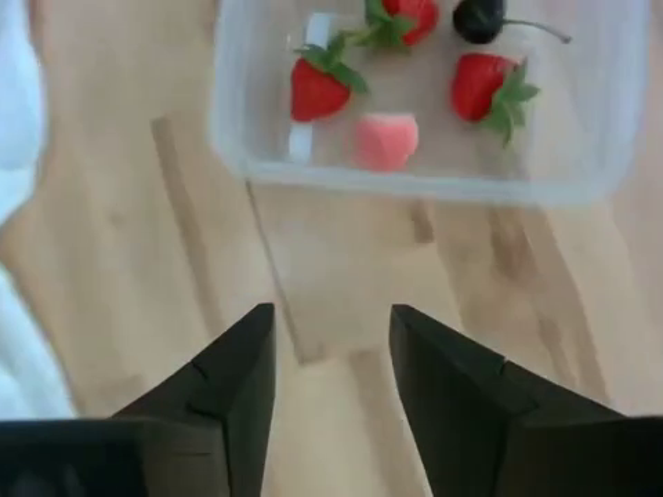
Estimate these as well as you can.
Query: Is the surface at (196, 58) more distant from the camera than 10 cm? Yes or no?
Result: Yes.
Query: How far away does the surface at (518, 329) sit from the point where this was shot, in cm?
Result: 23.7 cm.
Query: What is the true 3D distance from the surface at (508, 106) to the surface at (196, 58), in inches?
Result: Around 6.7 in, point to point.
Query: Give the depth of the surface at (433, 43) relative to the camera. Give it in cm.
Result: That's 23.9 cm.
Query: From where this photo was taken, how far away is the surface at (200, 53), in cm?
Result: 25.0 cm or so.
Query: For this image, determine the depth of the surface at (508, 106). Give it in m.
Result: The depth is 0.225 m.
